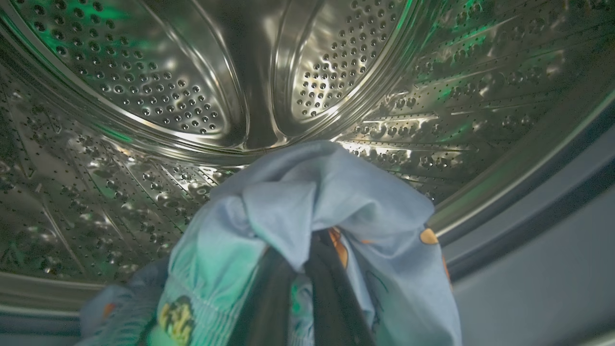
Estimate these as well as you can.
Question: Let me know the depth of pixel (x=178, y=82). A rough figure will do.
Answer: 32 centimeters.

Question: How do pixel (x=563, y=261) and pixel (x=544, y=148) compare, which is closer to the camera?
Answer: Pixel (x=563, y=261).

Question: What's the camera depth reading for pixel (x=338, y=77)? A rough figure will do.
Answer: 37 centimeters.

